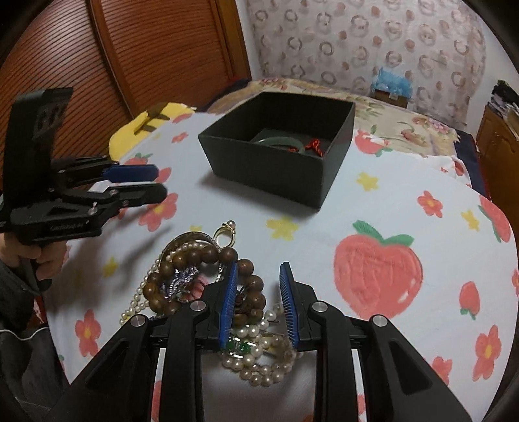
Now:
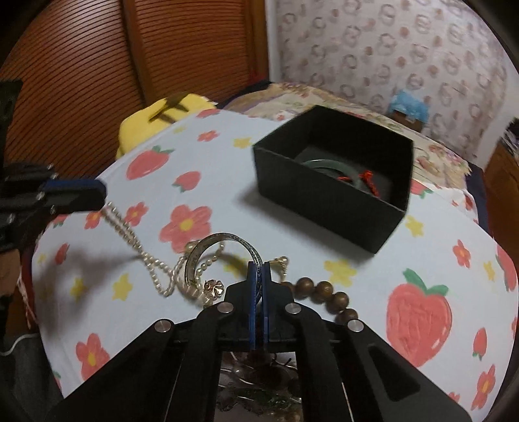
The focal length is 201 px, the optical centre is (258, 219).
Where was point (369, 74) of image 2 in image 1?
[348, 58]
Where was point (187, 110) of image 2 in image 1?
[168, 118]
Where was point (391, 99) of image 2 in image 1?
[373, 79]
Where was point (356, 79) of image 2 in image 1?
[335, 65]
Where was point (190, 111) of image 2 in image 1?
[171, 118]
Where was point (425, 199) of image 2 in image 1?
[382, 156]
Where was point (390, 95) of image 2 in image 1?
[371, 76]
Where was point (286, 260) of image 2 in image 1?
[233, 224]
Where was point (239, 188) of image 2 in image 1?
[201, 174]
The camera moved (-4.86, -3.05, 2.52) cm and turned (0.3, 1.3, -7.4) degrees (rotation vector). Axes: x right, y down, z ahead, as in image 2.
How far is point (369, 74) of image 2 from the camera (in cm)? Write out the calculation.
Match in image 1: (348, 58)
Lens distortion: too large to triangulate
Depth ≈ 124.1 cm
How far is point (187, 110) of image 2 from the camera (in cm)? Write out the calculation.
Match in image 1: (168, 118)
Lens distortion: too large to triangulate
Depth ≈ 57.0 cm
